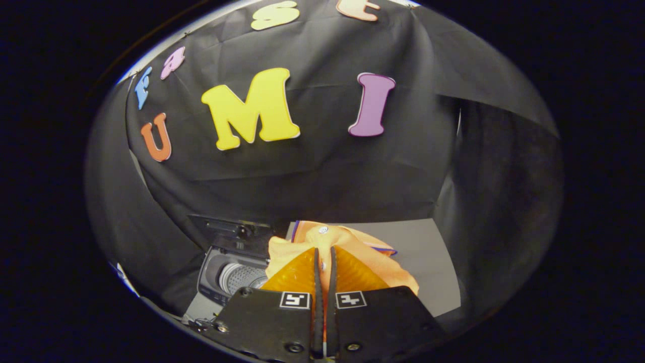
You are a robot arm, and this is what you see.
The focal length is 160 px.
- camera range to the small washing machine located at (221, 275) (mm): 462
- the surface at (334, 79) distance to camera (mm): 436
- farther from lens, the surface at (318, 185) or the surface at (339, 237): surface at (318, 185)
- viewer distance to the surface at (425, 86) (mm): 423
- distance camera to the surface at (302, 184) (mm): 720
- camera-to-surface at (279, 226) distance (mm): 944
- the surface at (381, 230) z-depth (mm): 361
